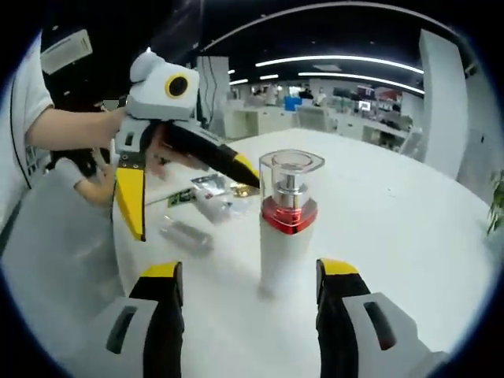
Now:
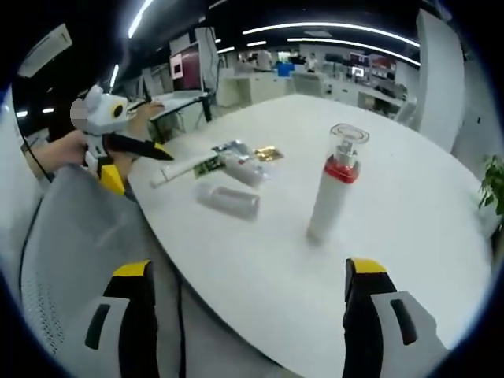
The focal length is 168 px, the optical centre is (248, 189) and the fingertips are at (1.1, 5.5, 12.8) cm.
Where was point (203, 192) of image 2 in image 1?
[164, 224]
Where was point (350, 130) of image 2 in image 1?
[290, 156]
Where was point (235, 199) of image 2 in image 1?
[188, 236]
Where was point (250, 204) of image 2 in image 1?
[201, 244]
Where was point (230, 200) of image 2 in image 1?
[183, 237]
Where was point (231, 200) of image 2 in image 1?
[184, 237]
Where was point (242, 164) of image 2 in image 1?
[208, 198]
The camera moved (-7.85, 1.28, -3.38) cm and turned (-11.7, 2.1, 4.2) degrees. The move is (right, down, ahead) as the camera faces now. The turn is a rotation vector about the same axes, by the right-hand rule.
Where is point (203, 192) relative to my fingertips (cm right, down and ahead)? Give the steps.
In image 1: (164, 224)
Lens distortion: too large to triangulate
Depth: about 31.4 cm
Right of the camera: about -8.7 cm
Down from the camera: about 0.5 cm
From the fingertips = (right, down, depth) - fingertips = (-8.7, 0.5, 31.4) - (1.1, 5.5, 12.8) = (-9.8, -5.0, 18.6) cm
Between the fingers? no
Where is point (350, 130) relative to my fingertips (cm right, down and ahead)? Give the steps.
In image 1: (290, 156)
Lens distortion: too large to triangulate
Depth: about 14.0 cm
Right of the camera: about 10.3 cm
Down from the camera: about -6.1 cm
From the fingertips = (right, down, depth) - fingertips = (10.3, -6.1, 14.0) - (1.1, 5.5, 12.8) = (9.2, -11.6, 1.2) cm
Between the fingers? no
